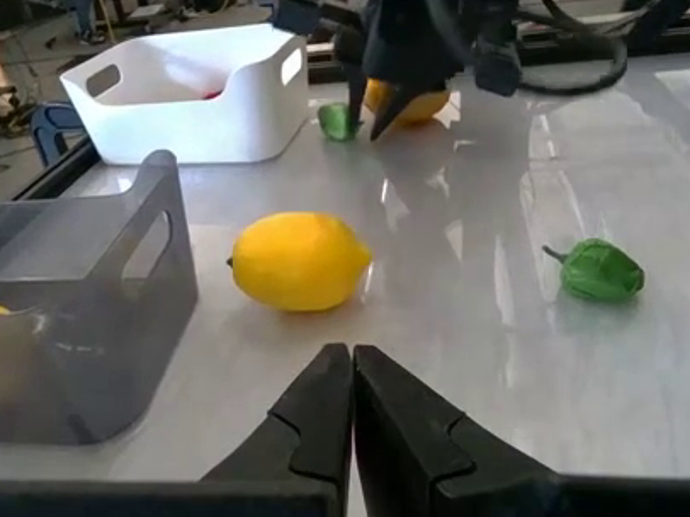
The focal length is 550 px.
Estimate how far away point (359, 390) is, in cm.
8.6
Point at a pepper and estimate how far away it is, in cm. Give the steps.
Position in the image: (600, 271)
Opposite edges: (593, 238), (593, 300)
Apparent span = 300 − 238 = 62 px
Physical span ≈ 2.9 cm
Distance = focal length × physical span / apparent span = 550 × 2.9 / 62 = 25.7 cm
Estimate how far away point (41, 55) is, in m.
4.47
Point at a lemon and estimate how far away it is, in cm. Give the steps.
Position in the image: (303, 257)
Opposite edges: (231, 261), (369, 261)
Apparent span = 369 − 231 = 138 px
Physical span ≈ 7.0 cm
Distance = focal length × physical span / apparent span = 550 × 7.0 / 138 = 27.9 cm
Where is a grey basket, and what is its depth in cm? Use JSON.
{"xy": [41, 374], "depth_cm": 21.4}
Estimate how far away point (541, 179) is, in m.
0.37
